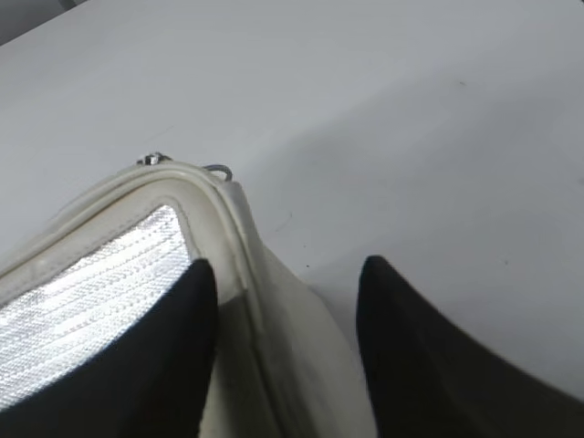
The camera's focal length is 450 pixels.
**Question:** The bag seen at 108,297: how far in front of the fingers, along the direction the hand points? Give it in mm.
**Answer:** 21 mm.

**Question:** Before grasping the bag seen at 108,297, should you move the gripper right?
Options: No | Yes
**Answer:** No

